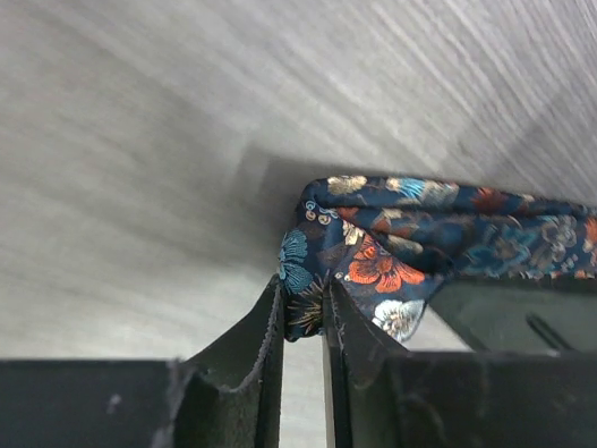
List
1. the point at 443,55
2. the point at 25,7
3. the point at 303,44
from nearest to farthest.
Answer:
the point at 25,7 < the point at 303,44 < the point at 443,55

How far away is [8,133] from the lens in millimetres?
112

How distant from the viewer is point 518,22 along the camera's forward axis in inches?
6.51

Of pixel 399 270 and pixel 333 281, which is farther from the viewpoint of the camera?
pixel 399 270

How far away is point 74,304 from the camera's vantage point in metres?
0.137

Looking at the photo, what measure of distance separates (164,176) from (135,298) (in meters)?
0.042

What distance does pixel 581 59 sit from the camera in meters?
0.188

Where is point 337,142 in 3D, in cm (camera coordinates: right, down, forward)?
(1.3, -2.8, 15.3)

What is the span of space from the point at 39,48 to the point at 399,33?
10.4 centimetres

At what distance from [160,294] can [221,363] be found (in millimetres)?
76

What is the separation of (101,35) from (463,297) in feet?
0.470

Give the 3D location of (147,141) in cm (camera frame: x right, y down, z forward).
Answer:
(-4.2, -2.3, 12.7)

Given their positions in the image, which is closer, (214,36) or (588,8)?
(214,36)

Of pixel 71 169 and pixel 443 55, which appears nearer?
pixel 71 169

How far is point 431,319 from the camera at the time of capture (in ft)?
0.712

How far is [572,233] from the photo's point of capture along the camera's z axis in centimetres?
21.8

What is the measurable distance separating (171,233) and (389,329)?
8.5 centimetres

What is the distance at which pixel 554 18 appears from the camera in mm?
172

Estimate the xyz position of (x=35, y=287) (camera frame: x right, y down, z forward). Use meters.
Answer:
(-0.076, 0.018, 0.130)

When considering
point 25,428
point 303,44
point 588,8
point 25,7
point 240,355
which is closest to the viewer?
point 25,428

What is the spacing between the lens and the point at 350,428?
0.059 meters

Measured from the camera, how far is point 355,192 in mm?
160
